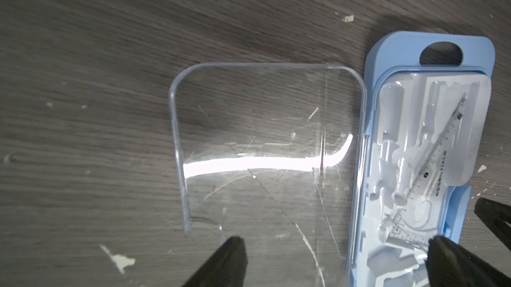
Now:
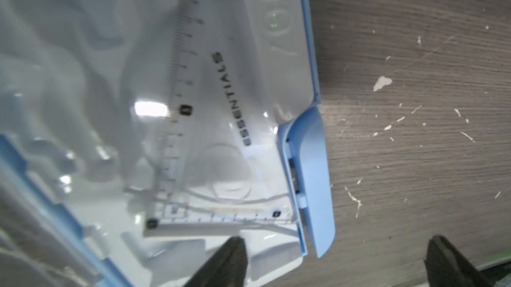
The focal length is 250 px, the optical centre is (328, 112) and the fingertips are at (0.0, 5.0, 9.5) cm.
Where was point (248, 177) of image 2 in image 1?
[428, 214]
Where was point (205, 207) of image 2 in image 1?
[406, 230]
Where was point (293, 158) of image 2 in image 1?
[448, 206]
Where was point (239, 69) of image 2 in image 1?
[449, 159]
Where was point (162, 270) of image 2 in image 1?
[378, 267]
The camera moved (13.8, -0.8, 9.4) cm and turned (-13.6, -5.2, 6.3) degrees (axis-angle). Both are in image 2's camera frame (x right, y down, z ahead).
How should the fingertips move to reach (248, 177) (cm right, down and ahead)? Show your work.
In image 1: (428, 214)
Lens distortion: small
Corrected for the turn = (428, 214) rotated by (13.6, 5.2, -6.3) degrees = (456, 140)
Disparity in x = 456 - 248 = 208 px
Pixels from centre = 456 - 328 = 128 px
Depth = (focal length * move right - pixels from centre * move ahead) / disparity = (250 * 13.8 - 128 * 9.4) / 208 = (3450 - 1203.2) / 208 = 2246.8 / 208 = 10.8 cm
Right of the camera ~ -3.5 cm
Down from the camera ~ 2.6 cm
From the fingertips = (right, down, depth) - fingertips = (-3.5, 2.6, 10.8) - (0.0, 5.0, 9.5) = (-3.5, -2.4, 1.3) cm
Is that point where the fingertips would close? no
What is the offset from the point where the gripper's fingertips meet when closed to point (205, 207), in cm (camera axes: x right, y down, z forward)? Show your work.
In image 1: (406, 230)
Lens distortion: small
Corrected for the turn = (406, 230) rotated by (13.6, 5.2, -6.3) degrees = (434, 157)
Disparity in x = 434 - 205 = 229 px
Pixels from centre = 434 - 328 = 106 px
Depth = (focal length * move right - pixels from centre * move ahead) / disparity = (250 * 13.8 - 106 * 9.4) / 229 = (3450 - 996.4) / 229 = 2453.6 / 229 = 10.7 cm
Right of the camera ~ -5.3 cm
Down from the camera ~ 3.8 cm
From the fingertips = (right, down, depth) - fingertips = (-5.3, 3.8, 10.7) - (0.0, 5.0, 9.5) = (-5.3, -1.2, 1.2) cm
Is that point where the fingertips would close? no
